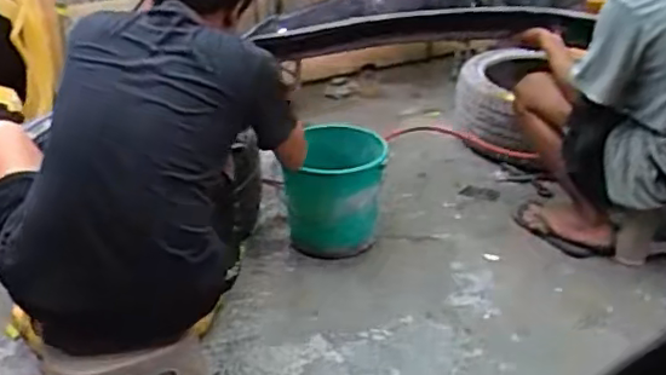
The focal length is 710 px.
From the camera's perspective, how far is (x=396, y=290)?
1695 millimetres

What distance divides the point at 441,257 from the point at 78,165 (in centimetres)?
97.2

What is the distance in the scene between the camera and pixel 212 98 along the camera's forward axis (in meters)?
1.205

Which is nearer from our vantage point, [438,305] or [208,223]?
[208,223]

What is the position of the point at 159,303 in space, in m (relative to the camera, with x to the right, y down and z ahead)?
(-0.292, 0.194, 1.189)

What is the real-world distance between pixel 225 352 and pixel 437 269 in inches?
23.83

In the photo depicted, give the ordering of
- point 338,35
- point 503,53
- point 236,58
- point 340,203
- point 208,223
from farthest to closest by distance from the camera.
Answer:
point 503,53 → point 338,35 → point 340,203 → point 236,58 → point 208,223

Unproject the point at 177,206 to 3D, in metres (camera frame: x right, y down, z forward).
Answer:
(-0.251, 0.030, 1.142)

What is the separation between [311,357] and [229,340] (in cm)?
20.8

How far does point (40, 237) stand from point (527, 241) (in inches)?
47.91

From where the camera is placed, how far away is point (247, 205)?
1.919 m

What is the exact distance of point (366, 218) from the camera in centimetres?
176.4

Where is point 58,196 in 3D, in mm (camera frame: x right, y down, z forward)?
(-463, 15, 1192)

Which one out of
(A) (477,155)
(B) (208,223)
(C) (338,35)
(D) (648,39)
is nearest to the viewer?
(B) (208,223)

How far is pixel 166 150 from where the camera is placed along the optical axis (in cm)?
117.2

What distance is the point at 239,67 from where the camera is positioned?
1271 mm

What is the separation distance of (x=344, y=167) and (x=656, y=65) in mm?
739

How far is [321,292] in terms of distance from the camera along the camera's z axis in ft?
5.591

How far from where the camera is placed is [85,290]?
1178 mm

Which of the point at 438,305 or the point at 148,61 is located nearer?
the point at 148,61

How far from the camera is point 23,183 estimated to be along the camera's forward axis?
1.258 metres

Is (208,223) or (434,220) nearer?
(208,223)

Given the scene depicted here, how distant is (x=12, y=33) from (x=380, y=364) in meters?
1.573
